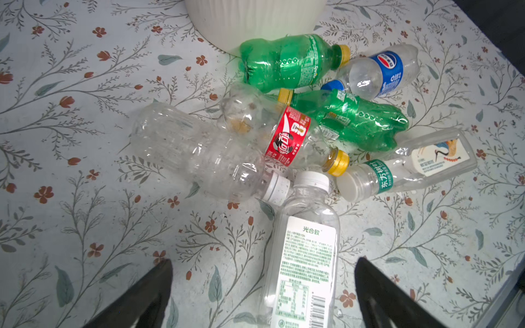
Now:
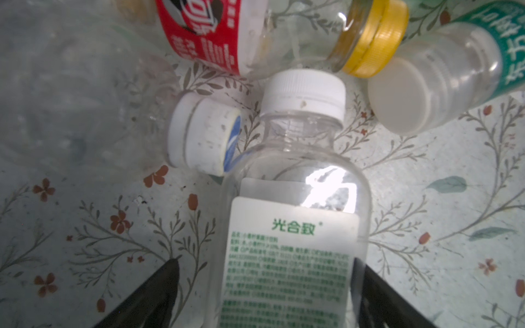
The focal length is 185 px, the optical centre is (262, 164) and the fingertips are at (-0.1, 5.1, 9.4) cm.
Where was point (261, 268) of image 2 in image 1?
[297, 248]
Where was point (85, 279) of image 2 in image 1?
[183, 257]
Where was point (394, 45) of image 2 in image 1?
[345, 167]
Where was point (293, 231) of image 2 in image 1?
[311, 232]
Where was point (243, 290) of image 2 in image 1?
[290, 257]
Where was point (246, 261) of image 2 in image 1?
[292, 244]
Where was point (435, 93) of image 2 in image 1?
[358, 187]
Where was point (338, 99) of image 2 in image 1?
[326, 183]
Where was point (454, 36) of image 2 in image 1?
[364, 168]
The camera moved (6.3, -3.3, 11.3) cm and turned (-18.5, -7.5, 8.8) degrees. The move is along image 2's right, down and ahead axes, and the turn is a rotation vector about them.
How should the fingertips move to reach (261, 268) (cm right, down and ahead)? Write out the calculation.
In image 1: (297, 248)
Lens distortion: small
With the camera's turn undone = (297, 248) rotated by (18.5, 7.5, -8.8) degrees = (327, 177)
Disparity in y = 177 - 268 = -91 px
Pixels from centre = 177 - 164 = 13 px
Depth = (focal length * move down - pixels from centre * move ahead) / disparity = (185 * (-3.3) - 13 * 11.3) / (-91) = (-610.5 - 146.9) / (-91) = -757.4 / (-91) = 8.3 cm
Right of the camera: about -0.1 cm
Down from the camera: about 4.4 cm
From the fingertips = (right, down, depth) - fingertips = (-0.1, 4.4, 8.3) - (-0.1, 5.1, 9.4) = (0.0, -0.7, -1.1) cm
Between the fingers? maybe
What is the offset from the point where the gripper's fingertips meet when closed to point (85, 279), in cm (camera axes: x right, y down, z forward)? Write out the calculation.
In image 1: (183, 257)
Lens distortion: small
With the camera's turn undone = (183, 257) rotated by (18.5, 7.5, -8.8) degrees = (225, 196)
Disparity in x = 225 - 85 = 140 px
Pixels from centre = 225 - 262 = -37 px
Depth = (focal length * move right - pixels from centre * move ahead) / disparity = (185 * 6.3 - (-37) * 11.3) / 140 = (1165.5 - (-418.1)) / 140 = 1583.6 / 140 = 11.3 cm
Right of the camera: about -10.9 cm
Down from the camera: about 6.6 cm
From the fingertips = (right, down, depth) - fingertips = (-10.9, 6.6, 11.3) - (-0.1, 5.1, 9.4) = (-10.8, 1.5, 1.9) cm
Between the fingers? no
